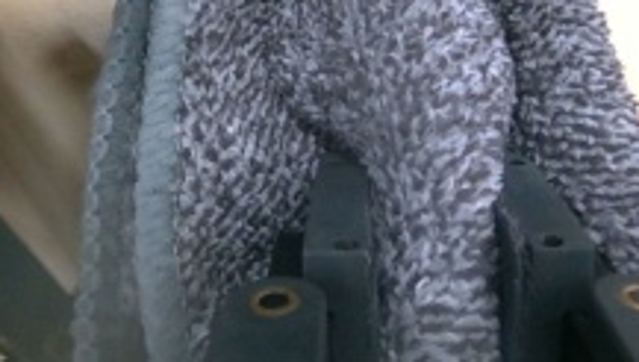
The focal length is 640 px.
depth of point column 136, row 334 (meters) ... 0.087
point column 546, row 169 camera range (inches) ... 3.4
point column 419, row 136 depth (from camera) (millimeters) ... 77
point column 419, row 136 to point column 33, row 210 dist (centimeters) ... 10.4
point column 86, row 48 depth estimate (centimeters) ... 15.8
